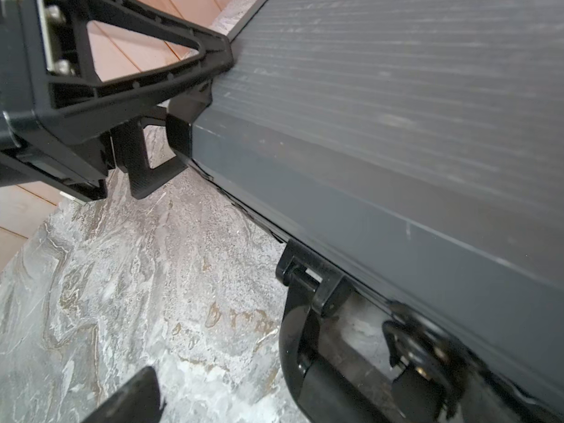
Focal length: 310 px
how far till the fingertips are even with the black handle seen at (x=342, y=404)
1. 37 mm
2. 20 mm
Answer: 2
In the wrist-mounted camera's picture, how far above or below the tool's aim does the black handle seen at (x=342, y=404) appear?
1. up 39 mm
2. down 39 mm
Answer: 2
sideways move needed to align with the black handle seen at (x=342, y=404) in mm?
Answer: Right 12 mm.
